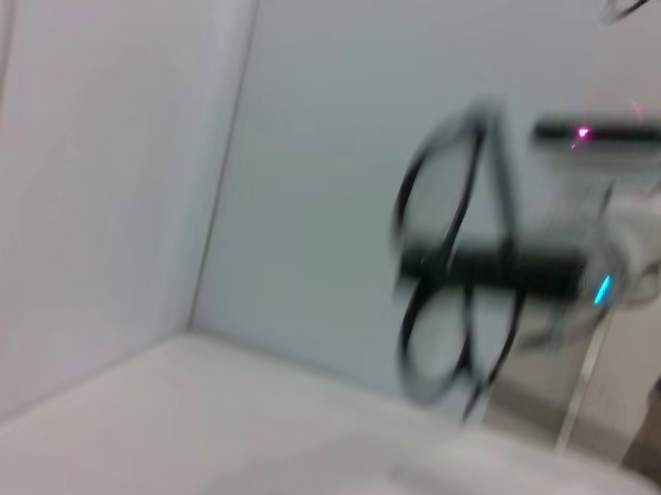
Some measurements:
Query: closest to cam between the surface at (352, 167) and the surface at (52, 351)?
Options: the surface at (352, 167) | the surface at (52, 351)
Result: the surface at (52, 351)
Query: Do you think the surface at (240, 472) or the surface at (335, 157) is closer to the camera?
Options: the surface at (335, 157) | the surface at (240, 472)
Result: the surface at (240, 472)
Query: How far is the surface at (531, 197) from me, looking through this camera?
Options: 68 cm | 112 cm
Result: 68 cm
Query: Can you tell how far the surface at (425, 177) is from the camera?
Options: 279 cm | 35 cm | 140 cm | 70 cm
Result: 70 cm
